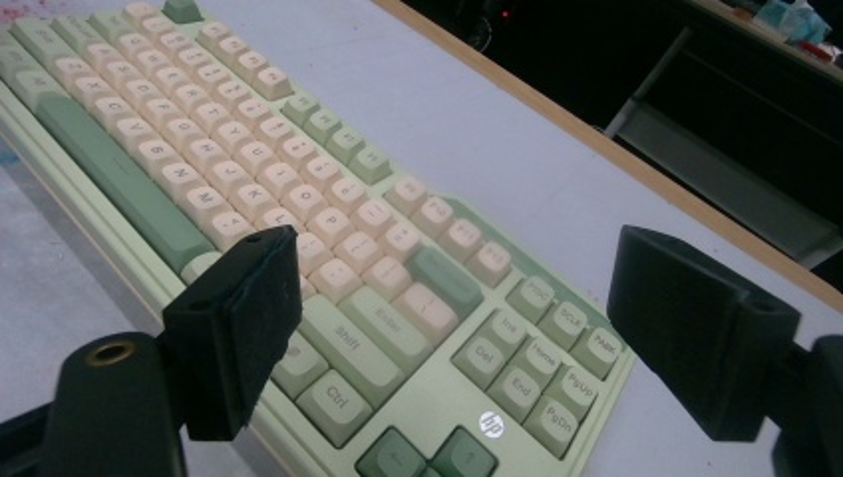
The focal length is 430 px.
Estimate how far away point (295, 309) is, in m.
0.097
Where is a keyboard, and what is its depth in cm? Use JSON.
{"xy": [452, 372], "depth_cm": 18.0}
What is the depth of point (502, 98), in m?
0.431
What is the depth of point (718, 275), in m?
0.073
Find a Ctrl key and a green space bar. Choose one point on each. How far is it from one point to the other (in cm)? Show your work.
Ctrl key: at (338, 410), depth ≈ 15.1 cm
Green space bar: at (168, 231), depth ≈ 17.7 cm
Difference across the image ≈ 9.8 cm
Depth difference = 17.7 - 15.1 = 2.6 cm
Total distance = √(difference across the image² + depth difference²) = √(9.8² + 2.6²) = 10.1 cm
